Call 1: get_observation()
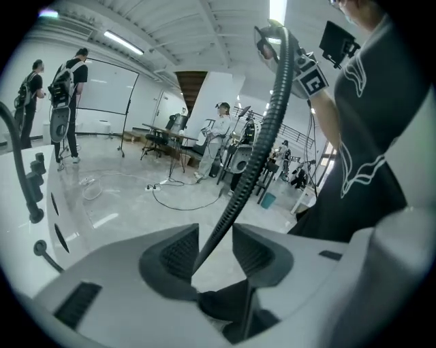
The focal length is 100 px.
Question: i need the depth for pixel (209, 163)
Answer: Approximately 2.02 m

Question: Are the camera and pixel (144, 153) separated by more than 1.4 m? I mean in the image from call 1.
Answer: Yes

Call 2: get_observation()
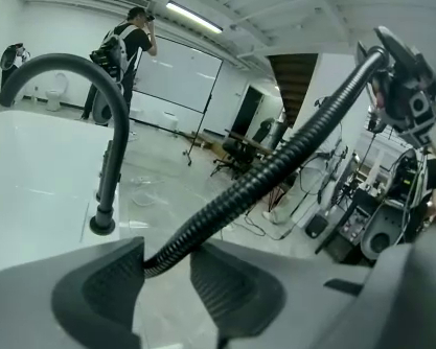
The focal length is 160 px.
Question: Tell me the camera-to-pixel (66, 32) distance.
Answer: Approximately 1.53 m

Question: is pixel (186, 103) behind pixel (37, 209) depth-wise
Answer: Yes

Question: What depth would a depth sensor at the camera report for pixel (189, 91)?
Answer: Approximately 2.11 m

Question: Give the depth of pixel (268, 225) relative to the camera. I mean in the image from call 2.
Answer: Approximately 1.82 m

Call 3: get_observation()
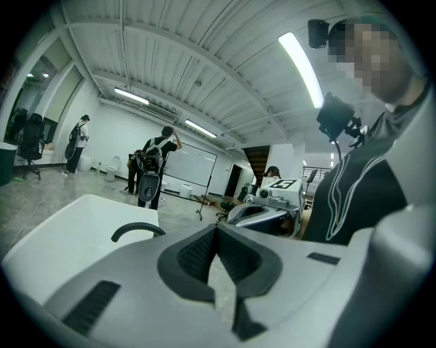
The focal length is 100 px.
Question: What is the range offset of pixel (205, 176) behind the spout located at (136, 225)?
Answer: Approximately 2.35 m

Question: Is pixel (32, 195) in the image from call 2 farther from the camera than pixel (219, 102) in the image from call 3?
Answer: No

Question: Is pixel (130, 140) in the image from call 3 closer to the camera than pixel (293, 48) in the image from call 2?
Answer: No

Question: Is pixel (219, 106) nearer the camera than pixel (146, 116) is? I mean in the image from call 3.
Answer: Yes

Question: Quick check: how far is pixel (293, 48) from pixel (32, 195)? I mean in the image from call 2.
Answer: Approximately 3.99 m

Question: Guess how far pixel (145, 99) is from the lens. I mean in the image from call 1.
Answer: Approximately 2.97 m

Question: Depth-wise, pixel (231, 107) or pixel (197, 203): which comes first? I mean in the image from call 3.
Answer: Pixel (231, 107)

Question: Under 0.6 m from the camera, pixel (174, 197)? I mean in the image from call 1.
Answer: No

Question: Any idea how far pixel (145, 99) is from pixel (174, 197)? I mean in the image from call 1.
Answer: Approximately 4.30 m

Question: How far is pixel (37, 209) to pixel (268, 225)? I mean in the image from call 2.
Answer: Approximately 2.05 m

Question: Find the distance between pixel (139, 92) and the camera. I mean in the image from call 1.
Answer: Approximately 2.63 m

